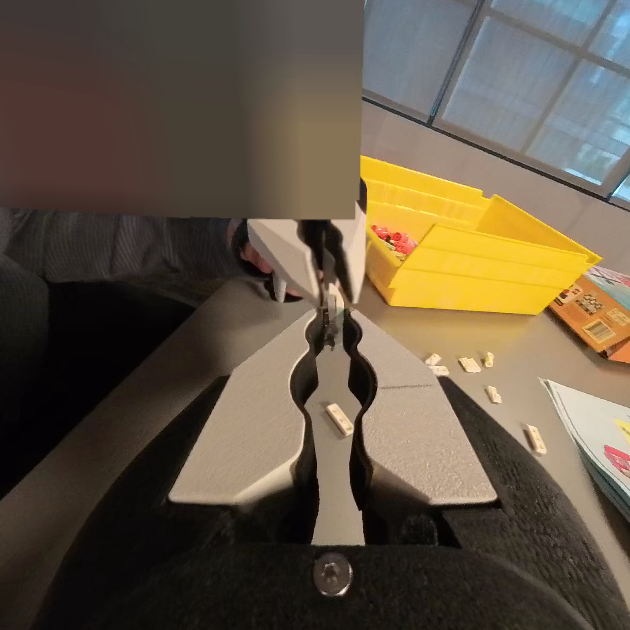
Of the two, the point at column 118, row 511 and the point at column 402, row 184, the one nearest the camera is the point at column 118, row 511.
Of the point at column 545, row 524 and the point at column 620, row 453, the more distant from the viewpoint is the point at column 620, row 453.
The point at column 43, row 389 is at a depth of 11 inches.
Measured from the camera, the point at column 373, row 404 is 3 inches away.
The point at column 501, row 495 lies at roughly 2 inches from the camera.
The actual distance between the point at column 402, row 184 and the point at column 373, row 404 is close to 19 inches.
